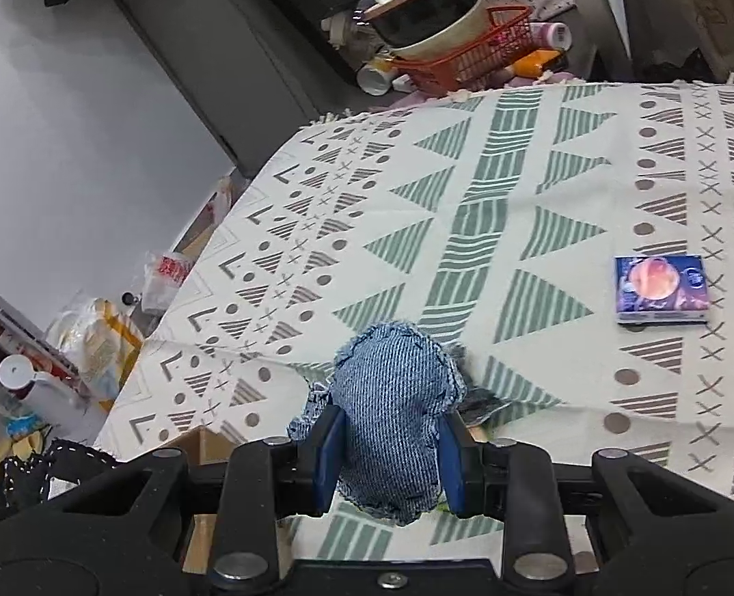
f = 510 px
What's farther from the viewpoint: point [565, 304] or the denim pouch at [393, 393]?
point [565, 304]

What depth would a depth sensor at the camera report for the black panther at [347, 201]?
I'd need a view that shows the black panther, and this one doesn't.

